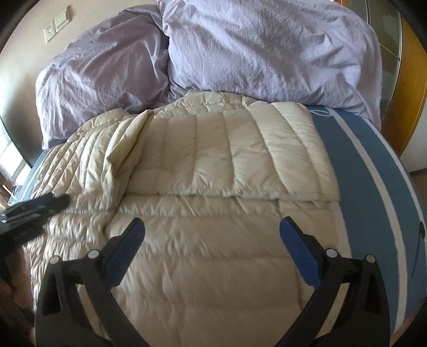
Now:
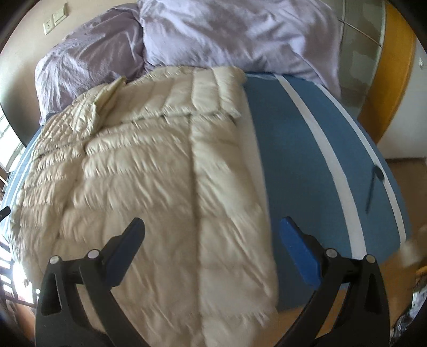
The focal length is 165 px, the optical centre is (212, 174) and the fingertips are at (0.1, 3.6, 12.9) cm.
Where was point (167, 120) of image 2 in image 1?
[242, 206]
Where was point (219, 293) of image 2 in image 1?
out of view
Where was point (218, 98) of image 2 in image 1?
[315, 175]
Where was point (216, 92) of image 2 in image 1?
[309, 162]
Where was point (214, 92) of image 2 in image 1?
[306, 160]
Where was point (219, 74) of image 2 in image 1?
[293, 120]
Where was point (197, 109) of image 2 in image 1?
[290, 192]
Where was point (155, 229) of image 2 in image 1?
out of view
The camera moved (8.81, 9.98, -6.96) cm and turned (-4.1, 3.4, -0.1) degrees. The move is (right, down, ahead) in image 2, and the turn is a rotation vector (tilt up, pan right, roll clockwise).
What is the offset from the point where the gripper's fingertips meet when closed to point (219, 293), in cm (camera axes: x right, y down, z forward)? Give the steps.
Same point in image 1: out of view, so can't triangulate
Depth by eye: about 9.9 cm
Right of the camera: about 0.5 cm
Down from the camera: about 8.9 cm
Offset = (right, down, depth) - fingertips = (0.5, 8.9, 9.9) - (0.1, 3.6, 12.9) = (0.4, 5.3, -3.0) cm
If I closed now, would that point be between the fingertips? no
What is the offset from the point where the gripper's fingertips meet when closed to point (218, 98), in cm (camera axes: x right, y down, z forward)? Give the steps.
Same point in image 1: (315, 175)
Lens distortion: too large to triangulate
Depth by eye: about 22.5 cm
Right of the camera: about 0.8 cm
Down from the camera: about -11.2 cm
Offset = (right, down, depth) - fingertips = (0.8, -11.2, 22.5) - (0.1, 3.6, 12.9) = (0.7, -14.8, 9.6) cm
If I closed now, would that point be between the fingertips? no
